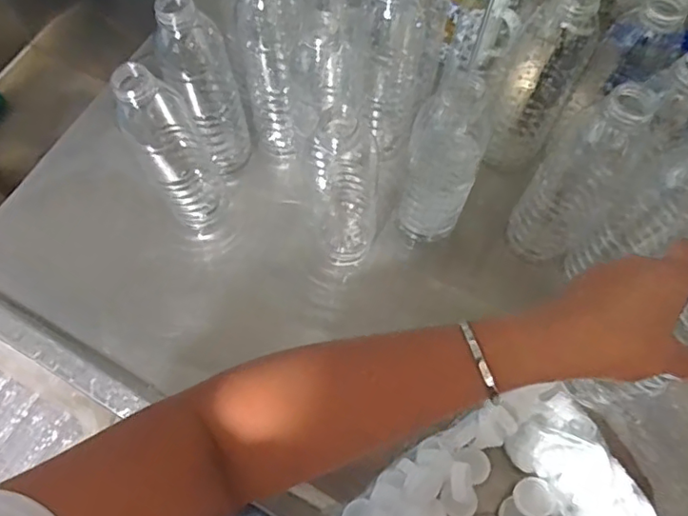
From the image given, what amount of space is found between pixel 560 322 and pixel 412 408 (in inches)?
3.83

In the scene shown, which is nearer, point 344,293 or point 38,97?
point 344,293

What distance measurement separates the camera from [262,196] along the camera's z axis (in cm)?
60.9

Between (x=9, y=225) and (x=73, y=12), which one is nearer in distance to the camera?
(x=9, y=225)

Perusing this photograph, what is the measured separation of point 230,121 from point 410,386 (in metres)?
0.364

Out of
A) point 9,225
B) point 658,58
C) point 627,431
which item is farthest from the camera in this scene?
point 9,225

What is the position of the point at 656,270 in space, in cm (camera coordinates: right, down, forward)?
(18.6, 0.8, 35.2)

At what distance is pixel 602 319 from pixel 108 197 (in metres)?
0.492

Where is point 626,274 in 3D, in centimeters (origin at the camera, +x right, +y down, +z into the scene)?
(16.7, 1.0, 34.9)

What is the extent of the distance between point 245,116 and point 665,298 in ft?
1.385

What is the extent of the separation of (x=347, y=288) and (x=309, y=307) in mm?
43

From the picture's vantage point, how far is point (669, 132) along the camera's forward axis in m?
0.441

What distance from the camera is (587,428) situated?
0.480 m

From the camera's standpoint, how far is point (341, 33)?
435 millimetres

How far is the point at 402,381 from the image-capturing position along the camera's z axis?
1.090 feet

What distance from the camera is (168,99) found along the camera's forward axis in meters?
0.473

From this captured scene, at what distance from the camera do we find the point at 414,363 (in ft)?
1.092

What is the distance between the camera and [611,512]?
1.487 feet

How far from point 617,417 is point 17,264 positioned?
60.2 centimetres

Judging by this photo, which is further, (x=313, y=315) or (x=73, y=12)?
(x=73, y=12)

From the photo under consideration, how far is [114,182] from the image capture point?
59.6 cm

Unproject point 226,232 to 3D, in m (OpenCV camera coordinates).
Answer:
(-0.125, -0.026, 0.597)

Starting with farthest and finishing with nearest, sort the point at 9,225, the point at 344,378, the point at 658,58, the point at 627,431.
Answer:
the point at 9,225 → the point at 627,431 → the point at 658,58 → the point at 344,378
